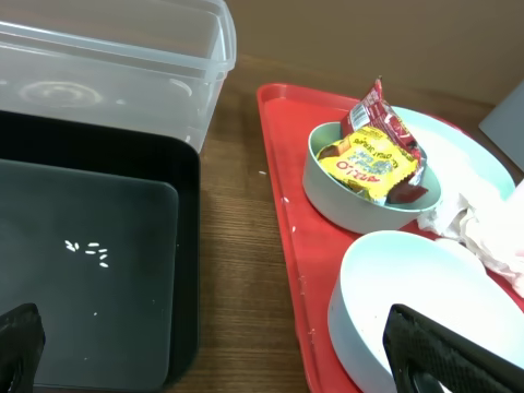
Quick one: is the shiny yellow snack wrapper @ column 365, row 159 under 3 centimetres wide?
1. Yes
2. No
2
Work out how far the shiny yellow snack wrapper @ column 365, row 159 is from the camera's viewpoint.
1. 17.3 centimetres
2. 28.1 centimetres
2
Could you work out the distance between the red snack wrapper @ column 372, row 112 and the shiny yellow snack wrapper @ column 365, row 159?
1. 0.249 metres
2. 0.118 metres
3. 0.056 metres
3
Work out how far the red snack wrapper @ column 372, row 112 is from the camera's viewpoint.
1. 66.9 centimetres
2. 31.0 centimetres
2
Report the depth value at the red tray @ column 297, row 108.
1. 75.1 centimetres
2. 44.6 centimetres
2
